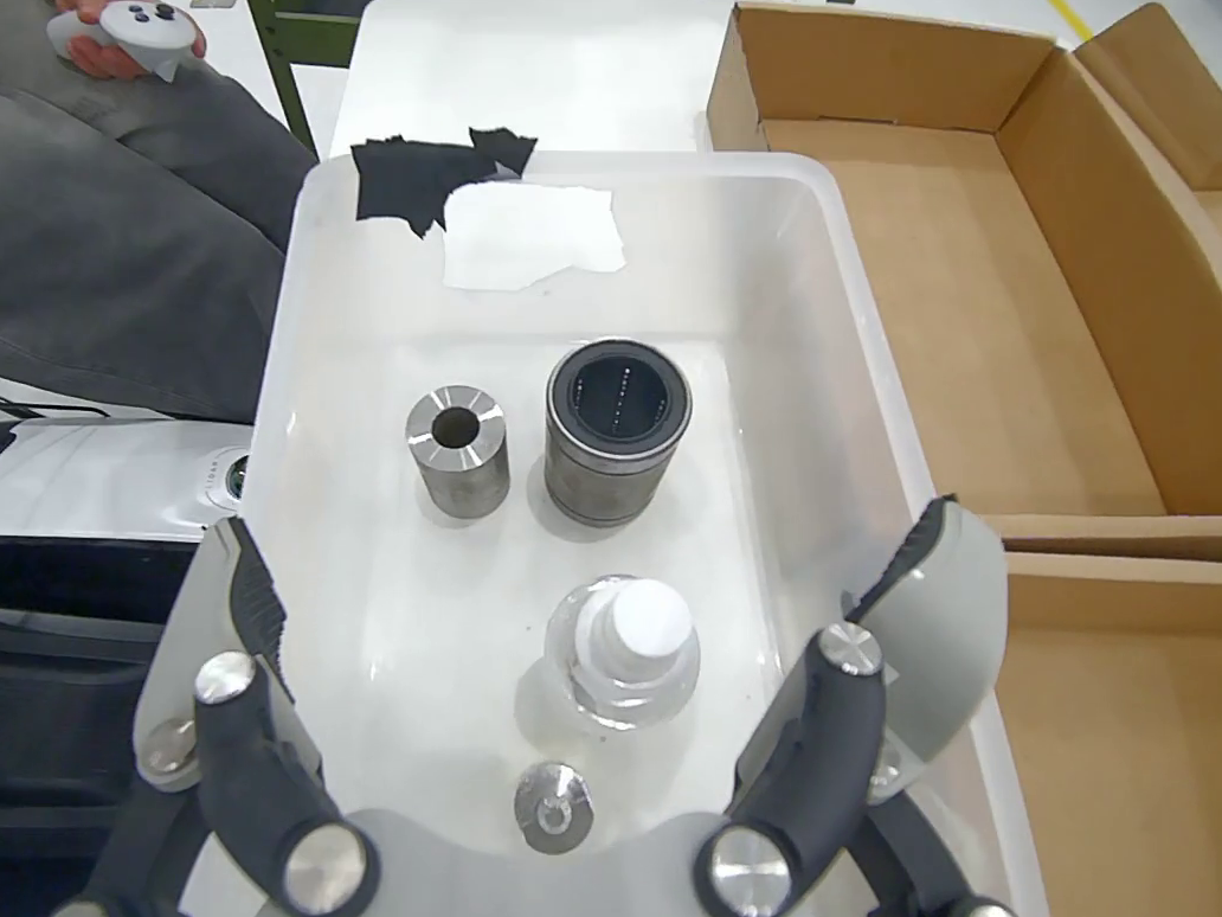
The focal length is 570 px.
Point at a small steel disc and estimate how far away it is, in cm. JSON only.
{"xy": [554, 801], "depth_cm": 16.6}
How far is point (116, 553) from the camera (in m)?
0.49
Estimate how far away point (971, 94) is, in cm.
34.7
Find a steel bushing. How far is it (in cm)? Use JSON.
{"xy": [460, 451], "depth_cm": 21.4}
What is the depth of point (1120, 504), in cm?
26.2
